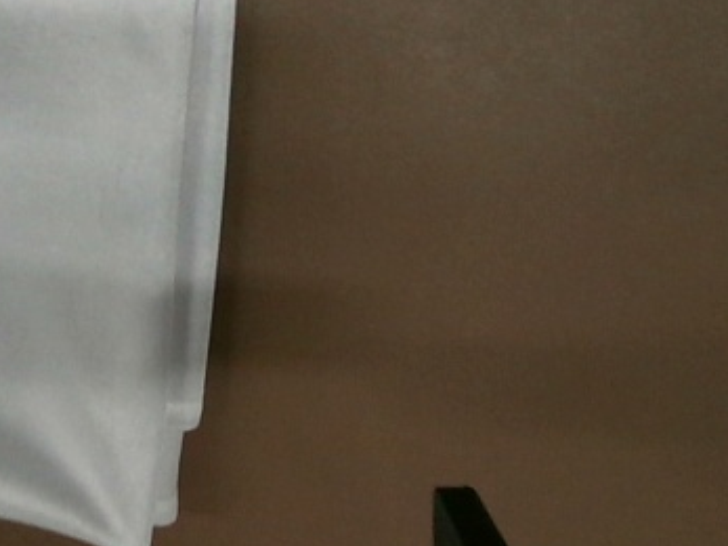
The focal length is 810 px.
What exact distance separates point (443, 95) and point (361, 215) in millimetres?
46

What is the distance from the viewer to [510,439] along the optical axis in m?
0.293

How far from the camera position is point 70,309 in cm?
25.4

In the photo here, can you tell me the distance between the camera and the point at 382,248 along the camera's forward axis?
26.8 centimetres

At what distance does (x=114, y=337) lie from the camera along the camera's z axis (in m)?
0.257

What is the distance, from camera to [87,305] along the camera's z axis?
25.4 centimetres

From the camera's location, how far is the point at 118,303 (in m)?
0.255

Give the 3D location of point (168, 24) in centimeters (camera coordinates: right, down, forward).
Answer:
(-5.9, -7.5, 23.5)

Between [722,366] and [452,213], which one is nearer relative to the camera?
[452,213]

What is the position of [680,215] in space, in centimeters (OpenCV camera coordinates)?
(10.1, -1.9, 27.8)

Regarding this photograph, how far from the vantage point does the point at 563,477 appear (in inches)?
11.77

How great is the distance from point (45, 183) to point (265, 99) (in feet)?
0.244

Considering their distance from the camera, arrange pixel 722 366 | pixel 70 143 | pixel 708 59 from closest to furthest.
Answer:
pixel 70 143, pixel 708 59, pixel 722 366

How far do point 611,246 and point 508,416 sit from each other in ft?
0.219

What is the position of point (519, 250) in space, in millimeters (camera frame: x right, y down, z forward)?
(50, -8, 274)

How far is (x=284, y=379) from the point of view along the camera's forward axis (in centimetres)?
27.7

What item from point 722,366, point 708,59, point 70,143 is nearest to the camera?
point 70,143

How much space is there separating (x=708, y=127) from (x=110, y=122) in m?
0.189

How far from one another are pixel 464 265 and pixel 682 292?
7.3cm

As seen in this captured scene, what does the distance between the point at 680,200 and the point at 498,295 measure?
2.58 inches

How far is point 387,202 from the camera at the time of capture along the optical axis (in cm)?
26.4

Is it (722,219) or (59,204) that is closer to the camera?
(59,204)
